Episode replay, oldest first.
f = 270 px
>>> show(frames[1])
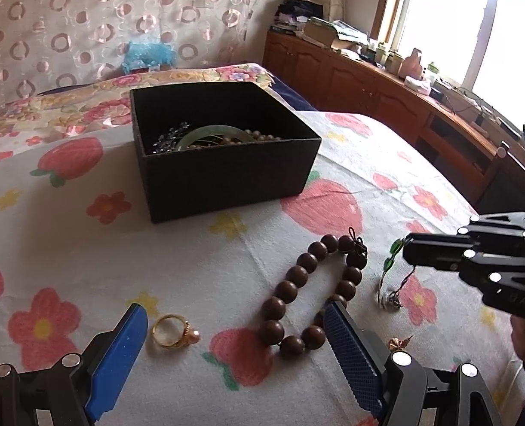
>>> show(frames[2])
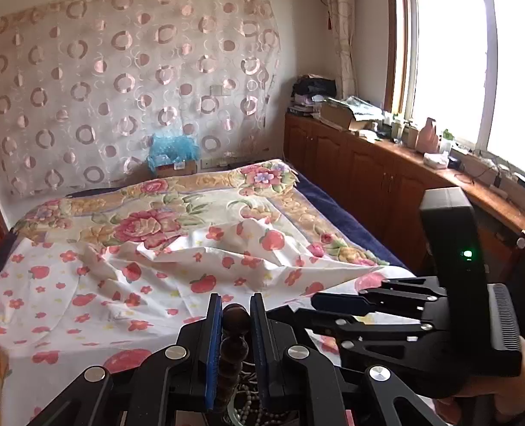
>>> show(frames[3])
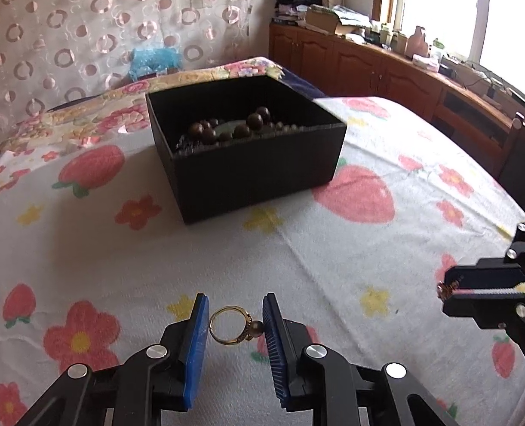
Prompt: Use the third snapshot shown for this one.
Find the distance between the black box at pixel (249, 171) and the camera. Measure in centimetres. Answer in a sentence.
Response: The estimated depth of the black box at pixel (249, 171) from the camera is 16.8 centimeters.

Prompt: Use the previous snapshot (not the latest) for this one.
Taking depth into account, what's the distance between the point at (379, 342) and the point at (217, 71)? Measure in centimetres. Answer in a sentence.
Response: distance from the point at (379, 342) to the point at (217, 71) is roughly 202.2 centimeters

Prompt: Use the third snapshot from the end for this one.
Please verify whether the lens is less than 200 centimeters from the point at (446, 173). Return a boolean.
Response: True

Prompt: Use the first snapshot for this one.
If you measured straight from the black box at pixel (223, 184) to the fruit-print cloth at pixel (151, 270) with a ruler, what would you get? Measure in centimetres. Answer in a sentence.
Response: The straight-line distance between the black box at pixel (223, 184) and the fruit-print cloth at pixel (151, 270) is 7.4 centimeters.

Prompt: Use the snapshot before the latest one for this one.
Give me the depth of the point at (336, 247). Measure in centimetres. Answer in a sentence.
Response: The point at (336, 247) has a depth from the camera of 94.0 centimeters.

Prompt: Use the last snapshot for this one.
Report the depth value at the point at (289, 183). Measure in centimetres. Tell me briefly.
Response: The point at (289, 183) is at a depth of 19.4 centimeters.

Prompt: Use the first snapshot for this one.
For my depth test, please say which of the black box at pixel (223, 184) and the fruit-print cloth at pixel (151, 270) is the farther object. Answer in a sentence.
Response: Of the black box at pixel (223, 184) and the fruit-print cloth at pixel (151, 270), the more remote from the camera is the black box.

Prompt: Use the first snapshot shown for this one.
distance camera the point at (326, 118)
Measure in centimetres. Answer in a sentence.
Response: Measured from the camera, the point at (326, 118) is 37.4 centimeters away.

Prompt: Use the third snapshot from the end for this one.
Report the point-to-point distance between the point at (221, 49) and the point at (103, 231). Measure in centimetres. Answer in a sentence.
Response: Going straight from the point at (221, 49) to the point at (103, 231) covers 210.8 centimeters.

